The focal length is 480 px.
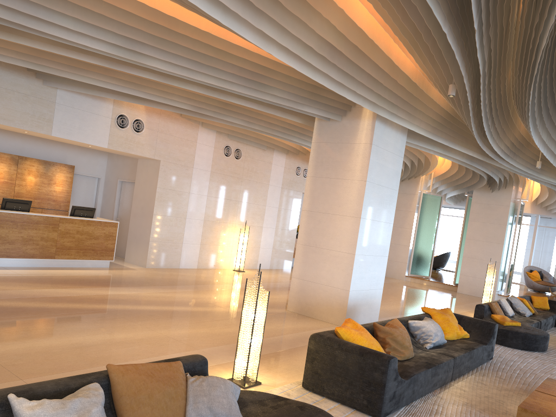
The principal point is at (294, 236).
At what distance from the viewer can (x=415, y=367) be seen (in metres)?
5.10

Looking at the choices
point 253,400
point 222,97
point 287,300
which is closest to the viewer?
point 253,400

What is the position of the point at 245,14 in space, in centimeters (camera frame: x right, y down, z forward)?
(-48, -219, 476)

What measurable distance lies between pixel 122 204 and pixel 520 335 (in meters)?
9.93

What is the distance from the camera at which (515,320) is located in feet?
32.1

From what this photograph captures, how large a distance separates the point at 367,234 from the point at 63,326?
194 inches

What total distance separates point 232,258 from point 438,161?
759 centimetres

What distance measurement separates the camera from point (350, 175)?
8.26 metres

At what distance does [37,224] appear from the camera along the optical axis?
9.41 metres

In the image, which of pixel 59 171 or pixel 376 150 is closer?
pixel 376 150

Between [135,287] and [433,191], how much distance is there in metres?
16.5

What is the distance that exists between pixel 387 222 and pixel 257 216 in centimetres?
624

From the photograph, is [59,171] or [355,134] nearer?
[355,134]

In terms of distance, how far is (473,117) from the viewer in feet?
23.5

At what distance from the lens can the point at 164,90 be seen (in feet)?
29.4

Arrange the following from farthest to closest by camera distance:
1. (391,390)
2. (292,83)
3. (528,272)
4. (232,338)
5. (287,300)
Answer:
(528,272) → (287,300) → (292,83) → (232,338) → (391,390)

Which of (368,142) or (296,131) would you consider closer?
(368,142)

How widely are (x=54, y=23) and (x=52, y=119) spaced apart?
12.7 feet

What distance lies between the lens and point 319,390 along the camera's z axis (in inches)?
186

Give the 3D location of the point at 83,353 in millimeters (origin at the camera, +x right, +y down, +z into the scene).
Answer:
(-2188, 1214, 4999)

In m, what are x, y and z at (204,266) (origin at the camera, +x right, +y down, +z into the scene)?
(-2.43, 0.83, 13.05)

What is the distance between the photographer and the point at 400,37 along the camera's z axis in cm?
558

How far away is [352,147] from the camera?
827 cm
